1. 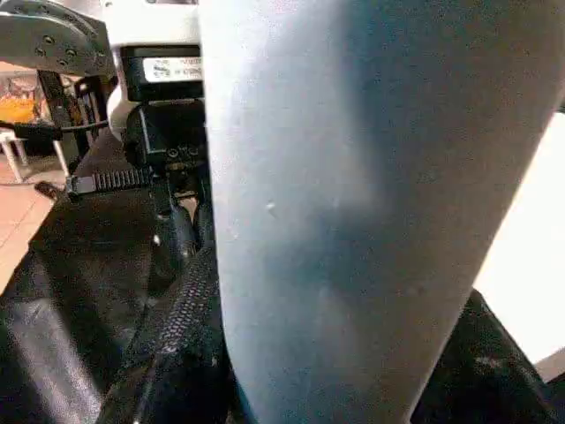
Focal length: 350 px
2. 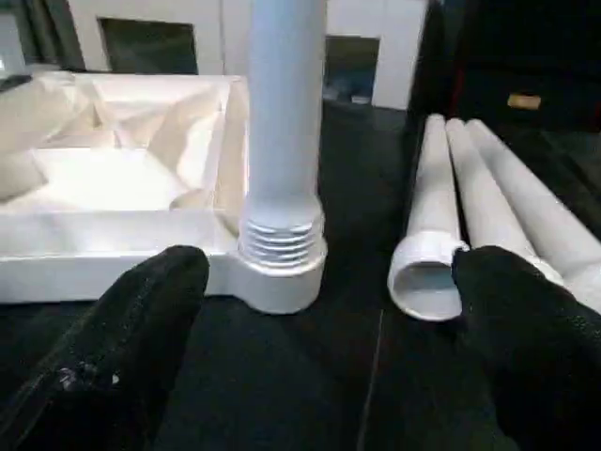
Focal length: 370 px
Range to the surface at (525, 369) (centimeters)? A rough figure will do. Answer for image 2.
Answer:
Around 7 centimeters.
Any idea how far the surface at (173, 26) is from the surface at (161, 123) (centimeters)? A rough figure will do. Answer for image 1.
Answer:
Around 5 centimeters.
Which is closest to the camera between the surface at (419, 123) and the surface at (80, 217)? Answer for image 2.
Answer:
The surface at (80, 217).
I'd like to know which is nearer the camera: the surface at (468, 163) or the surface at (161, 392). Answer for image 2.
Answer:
The surface at (161, 392).
